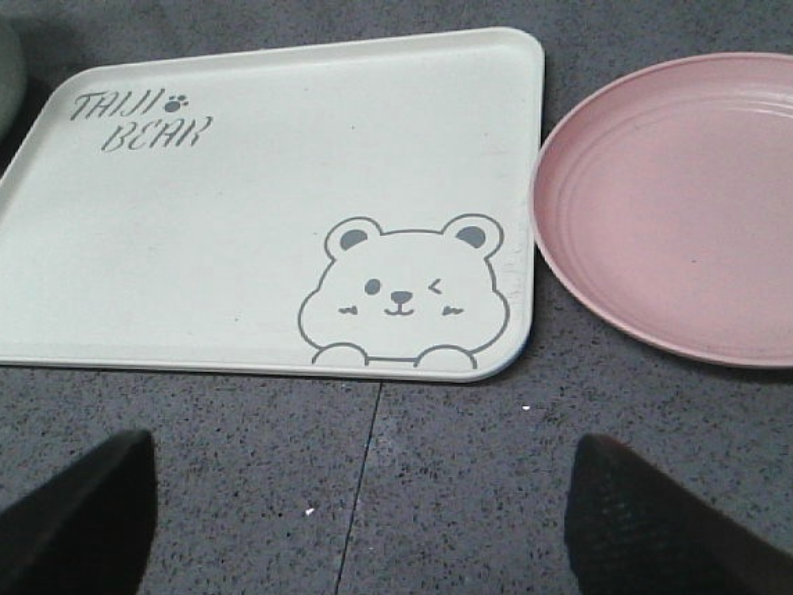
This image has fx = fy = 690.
I need the pink plate seen at (671,183) at the tray seen at (308,208). Do I move it left or right in the picture? left
Does a 5 in forward stroke of the gripper leave the fingertips short of the pink plate seen at (671,183)? Return a boolean. true
